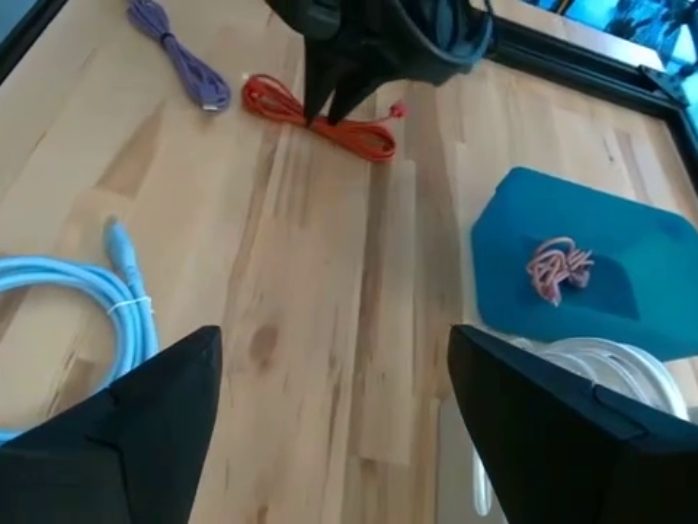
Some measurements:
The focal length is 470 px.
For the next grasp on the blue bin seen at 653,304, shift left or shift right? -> right
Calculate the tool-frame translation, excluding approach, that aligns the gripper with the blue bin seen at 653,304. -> 300 mm to the right and 122 mm down
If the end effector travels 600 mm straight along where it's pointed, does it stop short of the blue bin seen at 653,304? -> nope
